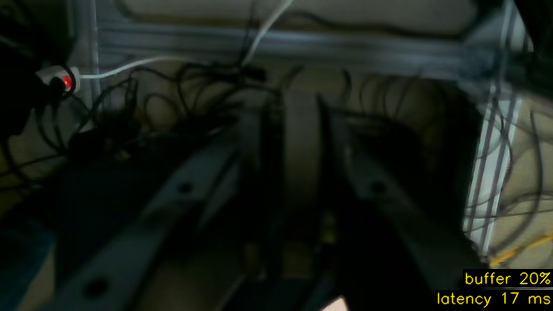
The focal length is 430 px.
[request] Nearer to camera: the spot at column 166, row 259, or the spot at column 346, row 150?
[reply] spot at column 166, row 259
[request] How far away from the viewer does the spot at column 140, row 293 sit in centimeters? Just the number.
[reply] 6.2
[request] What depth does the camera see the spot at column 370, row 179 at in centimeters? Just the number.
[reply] 8.8
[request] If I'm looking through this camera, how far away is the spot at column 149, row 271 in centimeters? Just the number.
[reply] 6.5
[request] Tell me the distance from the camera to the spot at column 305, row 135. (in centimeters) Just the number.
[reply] 9.8
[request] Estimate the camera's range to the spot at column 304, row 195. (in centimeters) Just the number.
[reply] 9.6
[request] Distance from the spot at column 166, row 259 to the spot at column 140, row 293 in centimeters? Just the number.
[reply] 0.7
